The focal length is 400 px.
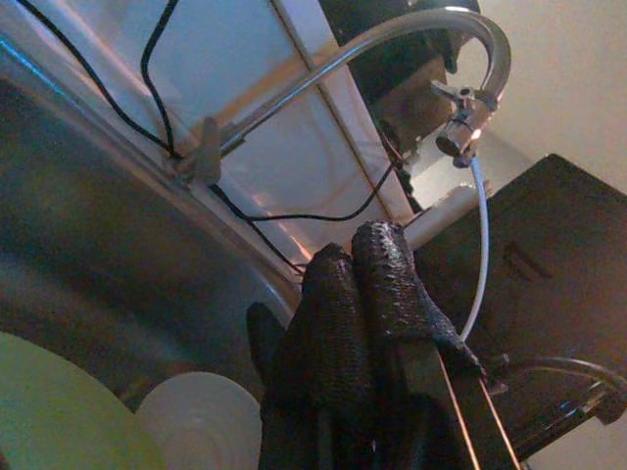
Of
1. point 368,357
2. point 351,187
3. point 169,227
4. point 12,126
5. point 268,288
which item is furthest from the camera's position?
point 351,187

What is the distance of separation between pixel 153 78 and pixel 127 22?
55 mm

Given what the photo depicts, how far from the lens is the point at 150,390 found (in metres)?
0.441

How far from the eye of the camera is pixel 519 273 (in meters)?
0.551

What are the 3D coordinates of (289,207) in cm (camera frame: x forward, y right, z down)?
(62.7, -4.0, -4.5)

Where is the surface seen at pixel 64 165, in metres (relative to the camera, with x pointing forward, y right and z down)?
(0.330, -0.211, -0.059)

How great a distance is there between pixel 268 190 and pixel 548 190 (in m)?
0.420

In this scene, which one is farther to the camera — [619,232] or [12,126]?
[619,232]

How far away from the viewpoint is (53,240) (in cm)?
36.1

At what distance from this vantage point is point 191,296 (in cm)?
47.8

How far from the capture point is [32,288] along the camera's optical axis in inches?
14.31

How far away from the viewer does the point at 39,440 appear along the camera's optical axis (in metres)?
0.294

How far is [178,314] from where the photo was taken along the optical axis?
0.476 meters

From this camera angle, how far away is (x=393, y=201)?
697 mm

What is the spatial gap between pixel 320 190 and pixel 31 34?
1.308 feet

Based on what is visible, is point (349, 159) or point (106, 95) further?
point (349, 159)

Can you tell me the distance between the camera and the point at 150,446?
0.376m

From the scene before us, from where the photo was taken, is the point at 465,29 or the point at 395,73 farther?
the point at 395,73

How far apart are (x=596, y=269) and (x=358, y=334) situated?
0.587m

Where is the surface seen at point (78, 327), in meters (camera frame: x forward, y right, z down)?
(0.396, -0.238, 0.093)

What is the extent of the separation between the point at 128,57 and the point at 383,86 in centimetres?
33.7

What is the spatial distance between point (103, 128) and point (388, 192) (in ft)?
1.484

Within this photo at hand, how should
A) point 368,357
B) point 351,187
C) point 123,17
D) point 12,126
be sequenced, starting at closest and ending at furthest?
point 368,357, point 12,126, point 123,17, point 351,187
